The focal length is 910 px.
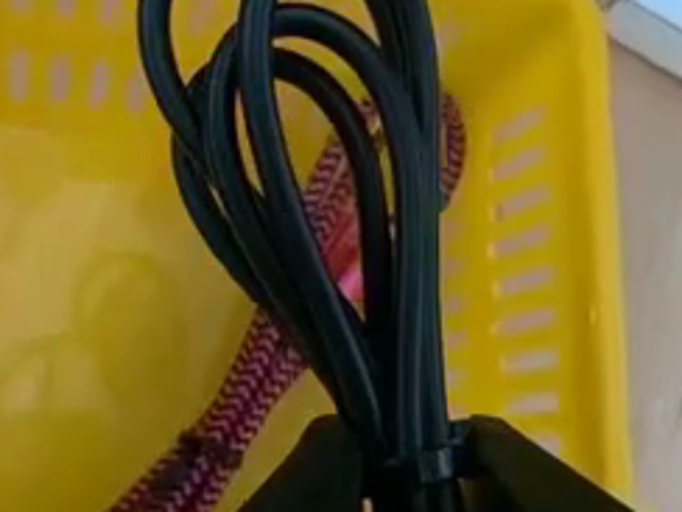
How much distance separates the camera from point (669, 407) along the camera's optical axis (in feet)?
0.68

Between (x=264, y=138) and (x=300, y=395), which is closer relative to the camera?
(x=264, y=138)

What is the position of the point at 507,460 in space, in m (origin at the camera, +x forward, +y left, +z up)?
(0.090, -0.016, -0.020)

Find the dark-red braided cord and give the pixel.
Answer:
(233, 418)

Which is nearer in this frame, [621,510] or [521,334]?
[621,510]

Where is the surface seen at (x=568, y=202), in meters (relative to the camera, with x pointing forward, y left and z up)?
(0.149, -0.037, 0.008)

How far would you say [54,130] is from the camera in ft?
0.56

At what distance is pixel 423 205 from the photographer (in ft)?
0.33

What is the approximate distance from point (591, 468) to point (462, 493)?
0.05 meters

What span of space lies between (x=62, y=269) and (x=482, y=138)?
83 millimetres

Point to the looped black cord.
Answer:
[320,152]

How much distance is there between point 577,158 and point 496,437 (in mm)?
66

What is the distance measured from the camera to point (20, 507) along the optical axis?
6.12 inches

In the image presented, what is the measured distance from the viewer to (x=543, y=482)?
8.5cm

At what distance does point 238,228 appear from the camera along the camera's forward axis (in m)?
0.10

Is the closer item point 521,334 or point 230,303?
point 521,334

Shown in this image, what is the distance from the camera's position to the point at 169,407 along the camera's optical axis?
0.551ft

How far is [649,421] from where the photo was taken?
8.07 inches

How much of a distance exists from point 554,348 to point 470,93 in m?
0.05
